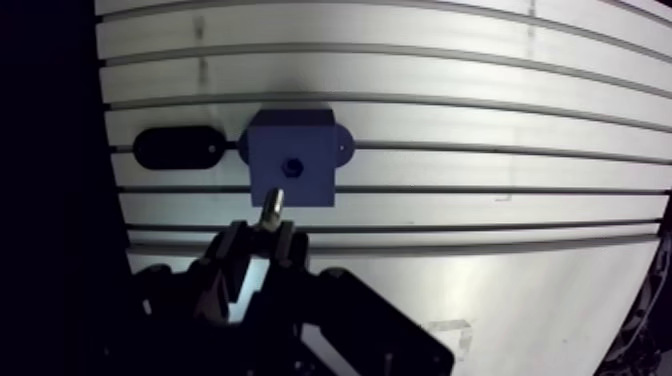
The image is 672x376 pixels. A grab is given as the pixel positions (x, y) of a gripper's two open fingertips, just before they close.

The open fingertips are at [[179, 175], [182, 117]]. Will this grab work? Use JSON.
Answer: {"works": true}

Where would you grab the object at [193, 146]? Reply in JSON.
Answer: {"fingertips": [[175, 116], [181, 175]]}

